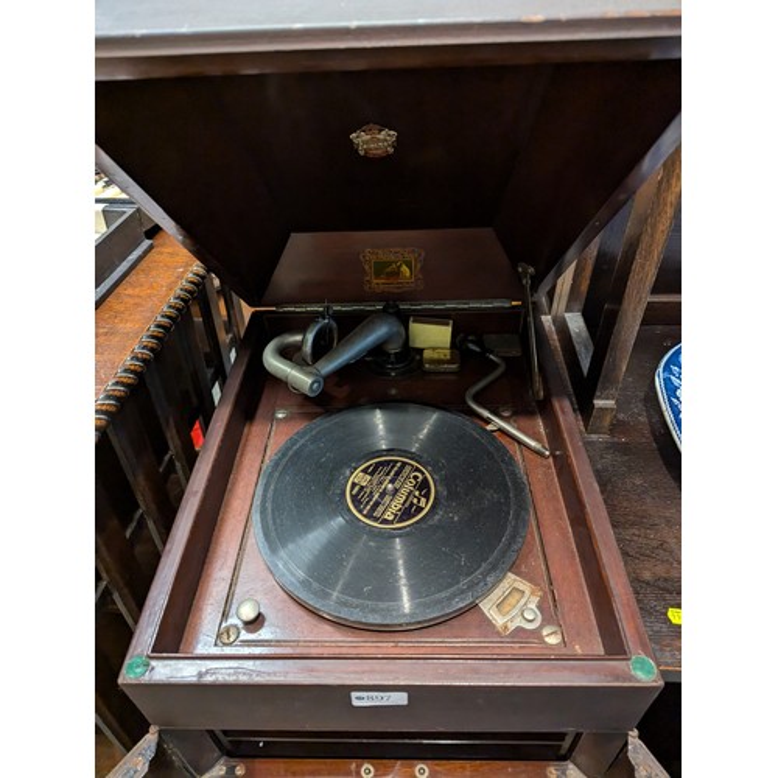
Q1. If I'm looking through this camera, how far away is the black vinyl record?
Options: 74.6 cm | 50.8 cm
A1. 74.6 cm

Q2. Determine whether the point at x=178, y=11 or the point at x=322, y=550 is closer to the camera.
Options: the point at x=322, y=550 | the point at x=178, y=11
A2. the point at x=178, y=11

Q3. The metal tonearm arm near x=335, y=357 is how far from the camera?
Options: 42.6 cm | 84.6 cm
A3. 84.6 cm

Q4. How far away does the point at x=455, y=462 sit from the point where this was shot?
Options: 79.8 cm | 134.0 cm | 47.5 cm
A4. 79.8 cm

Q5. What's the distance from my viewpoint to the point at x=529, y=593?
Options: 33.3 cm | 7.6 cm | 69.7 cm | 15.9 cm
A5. 69.7 cm

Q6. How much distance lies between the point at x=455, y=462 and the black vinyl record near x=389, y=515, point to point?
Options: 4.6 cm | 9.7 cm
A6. 9.7 cm

